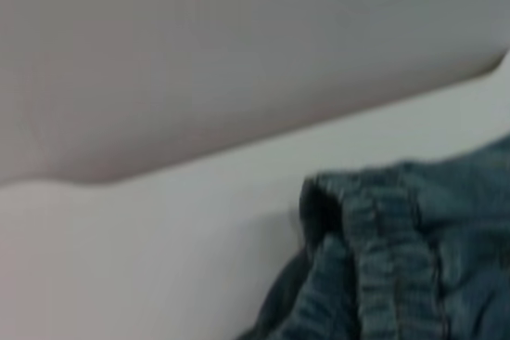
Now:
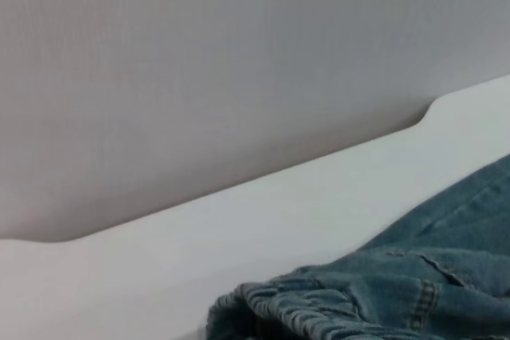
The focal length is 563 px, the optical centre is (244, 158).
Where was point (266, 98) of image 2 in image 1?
[319, 34]
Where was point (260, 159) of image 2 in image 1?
[308, 105]
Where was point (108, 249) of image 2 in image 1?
[143, 194]
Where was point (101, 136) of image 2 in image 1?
[137, 69]
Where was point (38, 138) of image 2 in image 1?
[69, 68]
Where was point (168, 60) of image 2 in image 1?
out of view
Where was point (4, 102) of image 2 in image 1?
[31, 23]
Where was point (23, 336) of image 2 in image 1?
[52, 282]
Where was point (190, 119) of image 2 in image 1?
[235, 54]
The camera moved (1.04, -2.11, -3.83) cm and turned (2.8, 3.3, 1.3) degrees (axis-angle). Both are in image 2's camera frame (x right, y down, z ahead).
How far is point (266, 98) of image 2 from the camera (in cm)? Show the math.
Same point in image 1: (319, 34)
Lens distortion: small
Without the rotation = (319, 34) rotated by (-2.8, -3.3, -1.3) degrees = (283, 62)
Disparity in y = 62 - 98 = -36 px
Pixels from centre = 62 - 158 = -96 px
Depth = (focal length * move down - pixels from centre * move ahead) / disparity = (563 * (-2.11) - (-96) * (-3.83)) / (-36) = (-1187.93 - 367.68) / (-36) = -1555.61 / (-36) = 43.2 cm
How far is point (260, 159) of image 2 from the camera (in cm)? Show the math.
Same point in image 1: (308, 105)
Lens distortion: small
Without the rotation = (308, 105) rotated by (-2.8, -3.3, -1.3) degrees = (274, 132)
Disparity in y = 132 - 159 = -27 px
Pixels from centre = 132 - 158 = -26 px
Depth = (focal length * move down - pixels from centre * move ahead) / disparity = (563 * (-2.11) - (-26) * (-3.83)) / (-27) = (-1187.93 - 99.58) / (-27) = -1287.51 / (-27) = 47.7 cm
